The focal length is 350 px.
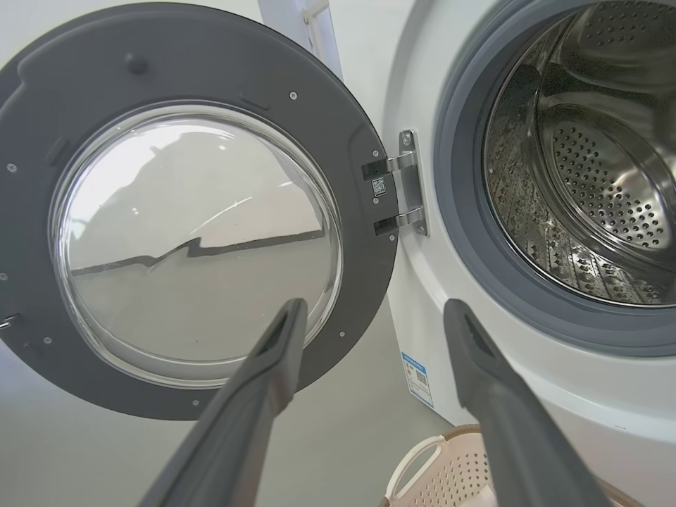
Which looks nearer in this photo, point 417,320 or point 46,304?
point 46,304

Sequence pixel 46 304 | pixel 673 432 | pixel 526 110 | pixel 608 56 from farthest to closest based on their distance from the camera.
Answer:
pixel 526 110 → pixel 608 56 → pixel 46 304 → pixel 673 432

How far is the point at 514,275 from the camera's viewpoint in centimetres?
39.3

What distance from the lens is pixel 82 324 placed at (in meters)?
0.343

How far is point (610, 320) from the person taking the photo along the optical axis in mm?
308

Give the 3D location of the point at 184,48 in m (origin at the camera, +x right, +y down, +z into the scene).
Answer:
(-0.134, -0.180, 0.306)

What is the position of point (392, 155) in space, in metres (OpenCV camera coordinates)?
(0.068, -0.121, 0.421)

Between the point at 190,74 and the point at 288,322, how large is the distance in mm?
312

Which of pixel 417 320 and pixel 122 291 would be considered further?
pixel 417 320

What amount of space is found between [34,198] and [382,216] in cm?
33.6

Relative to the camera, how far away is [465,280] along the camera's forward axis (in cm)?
42.0

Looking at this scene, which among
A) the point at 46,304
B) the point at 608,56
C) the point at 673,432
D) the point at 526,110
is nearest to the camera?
the point at 673,432

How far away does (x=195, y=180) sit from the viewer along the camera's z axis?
1.103 ft

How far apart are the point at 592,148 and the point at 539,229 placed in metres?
0.146

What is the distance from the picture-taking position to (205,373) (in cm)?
39.8

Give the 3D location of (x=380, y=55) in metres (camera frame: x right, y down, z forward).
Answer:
(0.045, -0.208, 0.358)

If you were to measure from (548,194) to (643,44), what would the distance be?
0.237 meters

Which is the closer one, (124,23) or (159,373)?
(124,23)

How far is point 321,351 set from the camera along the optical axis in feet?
1.447

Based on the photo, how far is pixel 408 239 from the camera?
1.534 feet

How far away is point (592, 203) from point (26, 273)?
0.736m

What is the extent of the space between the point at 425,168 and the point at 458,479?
40.1cm

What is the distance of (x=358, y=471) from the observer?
557 millimetres
